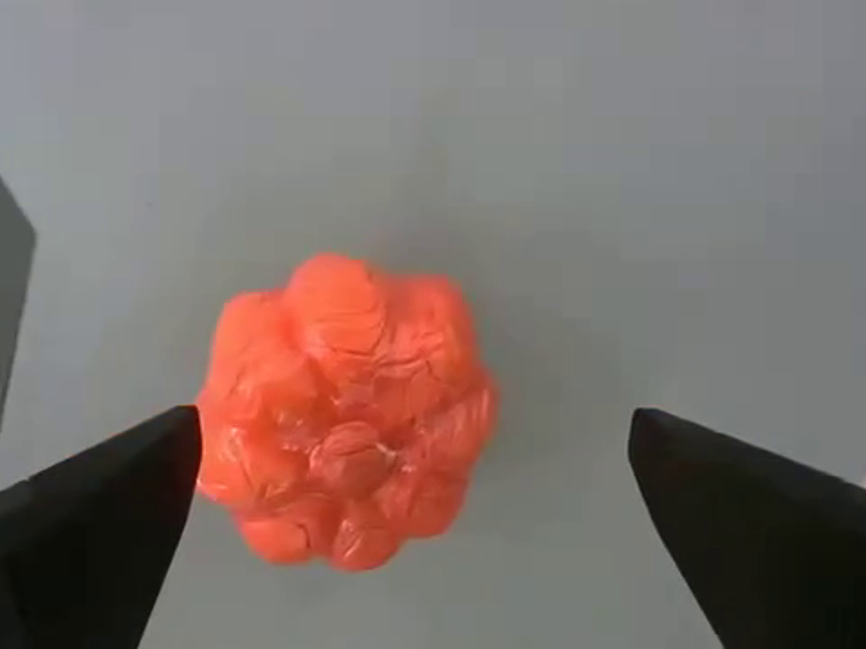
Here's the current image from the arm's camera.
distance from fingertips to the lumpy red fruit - 17 mm
